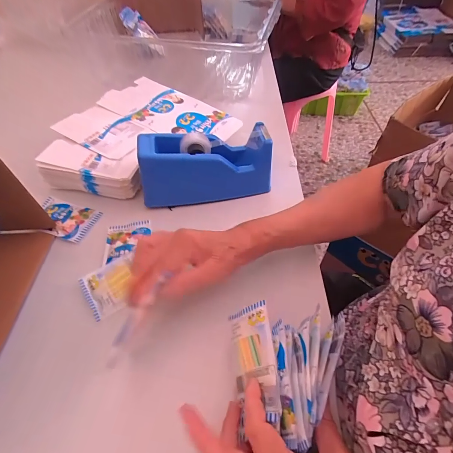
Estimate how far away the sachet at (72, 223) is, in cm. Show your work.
Edge pixels: (43, 202), (100, 218)
True span ≈ 9.2 cm
Apparent span = √((100 − 43)² + (218 − 202)²) = 59 px
Focal length ≈ 280 px
Distance from the camera = focal length × true span / apparent span = 280 × 9.2 / 59 = 43.7 cm
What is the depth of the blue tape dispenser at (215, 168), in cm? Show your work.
Edge pixels: (139, 172), (272, 158)
True span ≈ 20.7 cm
Apparent span = √((272 − 139)² + (172 − 158)²) = 134 px
Distance from the camera = focal length × true span / apparent span = 280 × 20.7 / 134 = 43.3 cm
